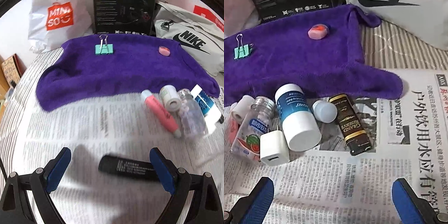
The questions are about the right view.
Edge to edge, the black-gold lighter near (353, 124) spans 2.2 cm.
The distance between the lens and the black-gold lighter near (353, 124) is 18.8 cm.
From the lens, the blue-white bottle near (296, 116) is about 17.7 cm away.
